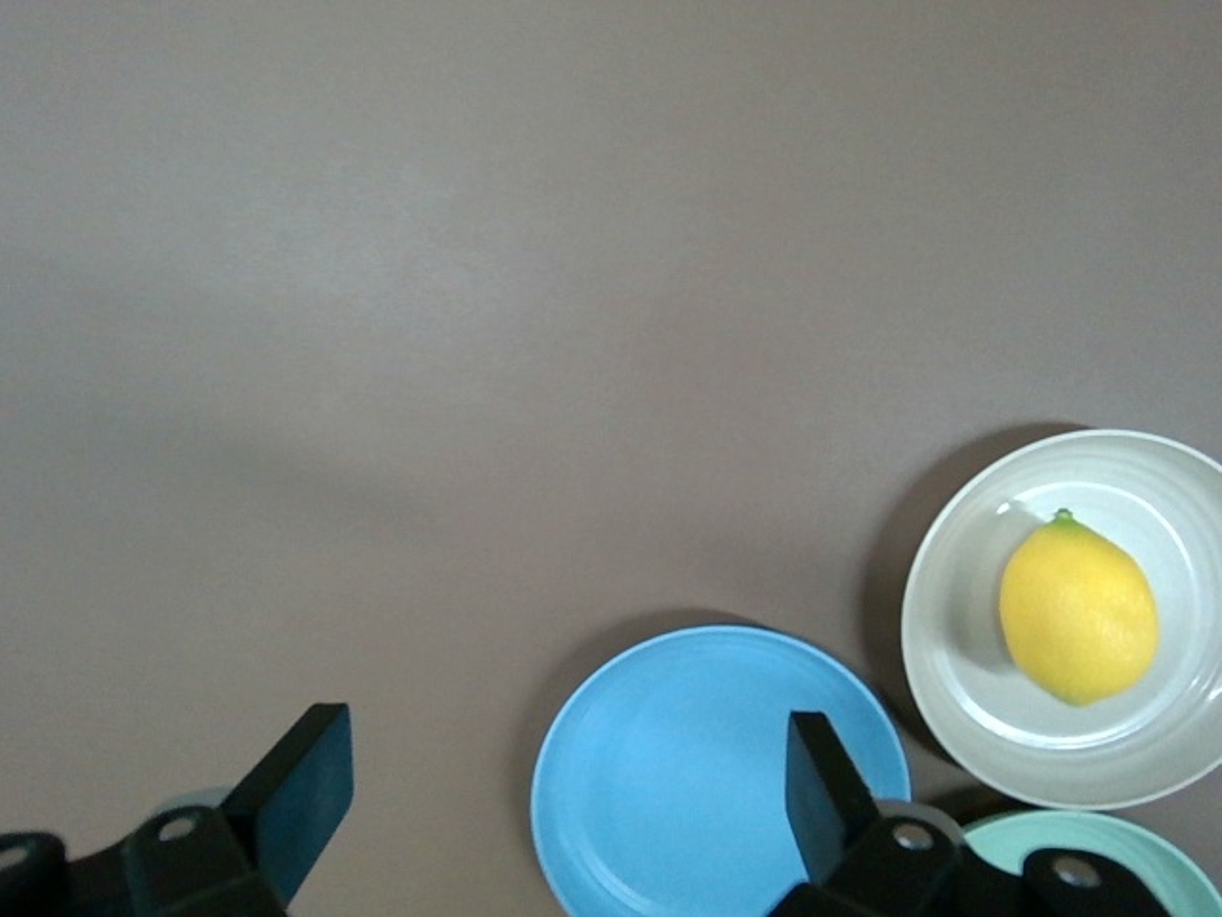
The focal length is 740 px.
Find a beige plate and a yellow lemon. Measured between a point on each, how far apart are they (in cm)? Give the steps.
Beige plate: at (1167, 509), depth: about 38.1 cm
Yellow lemon: at (1077, 610), depth: about 33.0 cm
Difference in the image plane: about 8.9 cm
Depth difference = 38.1 - 33.0 = 5.1 cm
Distance = sqrt(difference in the image plane^2 + depth difference^2) = sqrt(8.9^2 + 5.1^2) = 10.3 cm
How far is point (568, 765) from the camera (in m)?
0.399
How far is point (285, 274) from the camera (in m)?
0.388
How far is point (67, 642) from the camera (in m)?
0.407
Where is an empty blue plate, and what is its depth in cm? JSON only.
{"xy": [709, 772], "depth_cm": 40.5}
